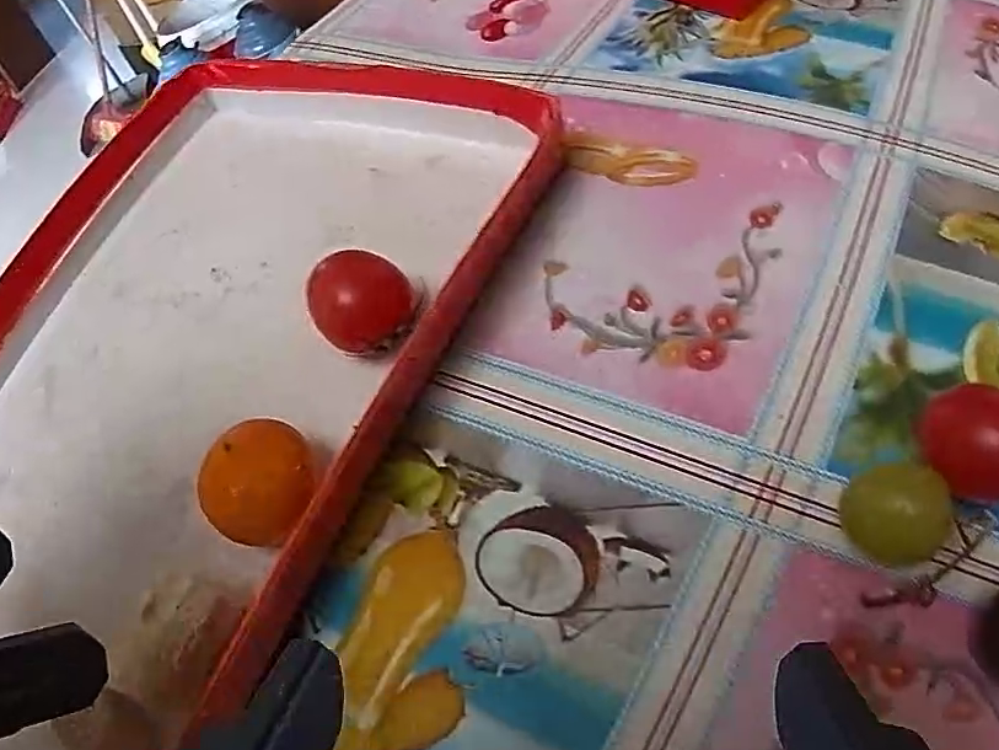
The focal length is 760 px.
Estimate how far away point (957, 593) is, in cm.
16.6
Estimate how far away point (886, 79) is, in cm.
25.7
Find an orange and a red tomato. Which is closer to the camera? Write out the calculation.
Orange: at (258, 481), depth ≈ 18.8 cm
Red tomato: at (360, 298), depth ≈ 21.4 cm
Comparison: 18.8 < 21.4
Closer: orange
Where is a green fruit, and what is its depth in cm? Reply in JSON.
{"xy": [892, 503], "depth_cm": 16.1}
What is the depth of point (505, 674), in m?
0.182
